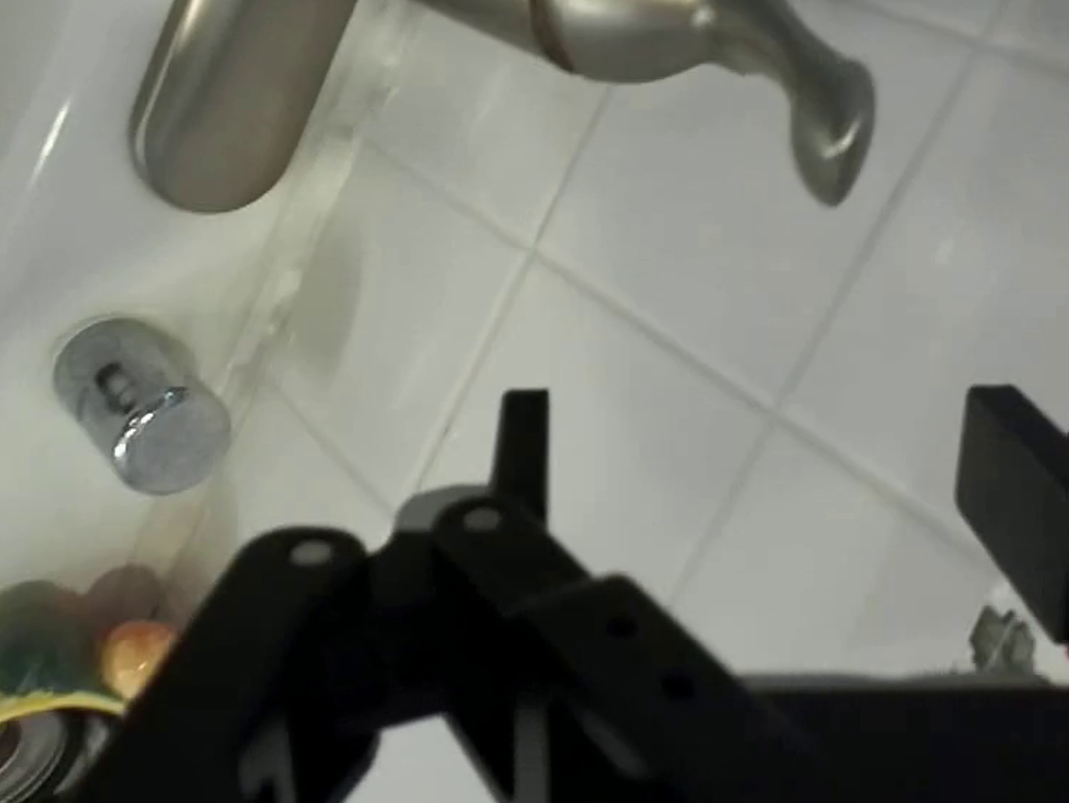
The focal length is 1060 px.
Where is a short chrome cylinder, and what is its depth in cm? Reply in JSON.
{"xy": [144, 405], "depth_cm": 35.8}
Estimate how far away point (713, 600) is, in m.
0.302
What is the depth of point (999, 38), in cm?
26.9
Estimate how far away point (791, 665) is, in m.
0.284
